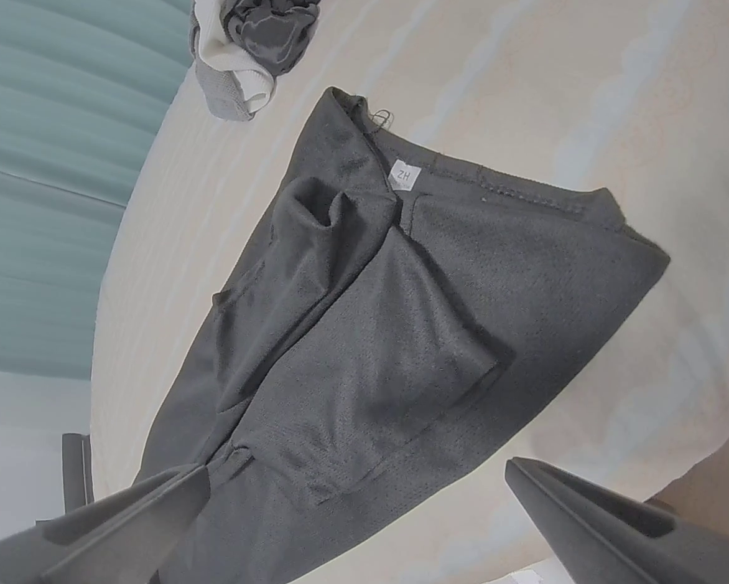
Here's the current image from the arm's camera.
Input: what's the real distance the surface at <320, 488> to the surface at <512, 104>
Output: 19.9 centimetres
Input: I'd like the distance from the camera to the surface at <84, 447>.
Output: 167.6 centimetres
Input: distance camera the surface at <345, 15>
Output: 25.0 centimetres
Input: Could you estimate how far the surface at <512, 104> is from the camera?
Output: 12.8 centimetres
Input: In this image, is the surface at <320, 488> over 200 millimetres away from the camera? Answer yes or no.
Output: No
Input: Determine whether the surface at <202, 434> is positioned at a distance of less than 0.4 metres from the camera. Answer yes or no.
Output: Yes
